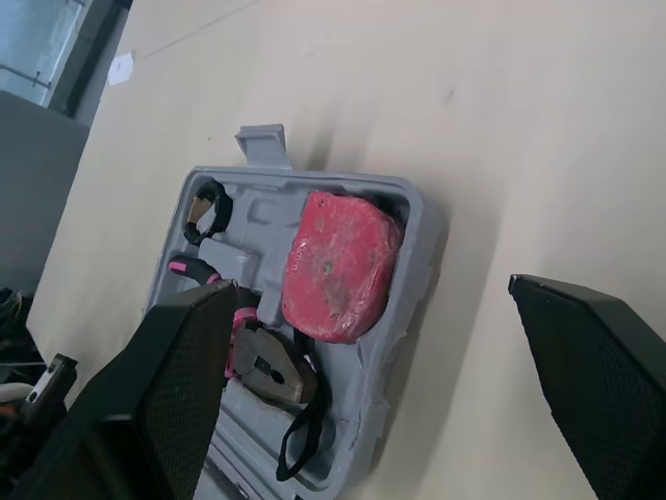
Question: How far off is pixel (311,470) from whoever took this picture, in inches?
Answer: approx. 6.4 inches

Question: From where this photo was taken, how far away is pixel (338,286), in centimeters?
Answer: approx. 16.1 centimeters

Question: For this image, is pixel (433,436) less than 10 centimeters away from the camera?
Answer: no

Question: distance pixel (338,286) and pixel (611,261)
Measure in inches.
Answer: approx. 3.6 inches

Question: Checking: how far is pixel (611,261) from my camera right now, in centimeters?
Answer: approx. 12.0 centimeters

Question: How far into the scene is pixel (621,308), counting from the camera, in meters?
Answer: approx. 0.071 meters

